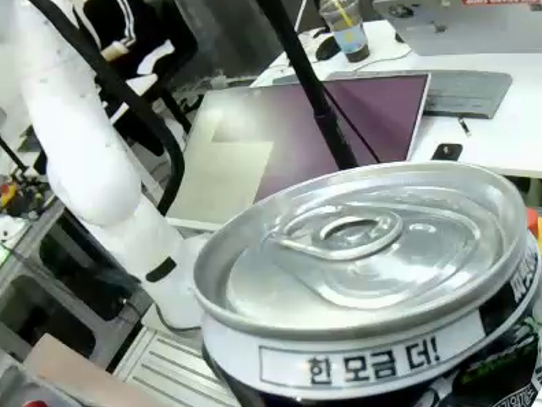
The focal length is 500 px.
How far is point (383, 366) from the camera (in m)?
0.085
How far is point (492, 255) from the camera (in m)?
0.094
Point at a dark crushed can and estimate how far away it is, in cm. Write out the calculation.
Position in the image: (371, 298)
Edge pixels: (229, 384), (539, 342)
Apparent size = √((539 − 229)² + (384 − 342)²) = 313 px
Actual size ≈ 6.3 cm
Distance = focal length × actual size ÷ apparent size = 500 × 6.3 ÷ 313 = 10.1 cm
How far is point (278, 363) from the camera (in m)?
0.089
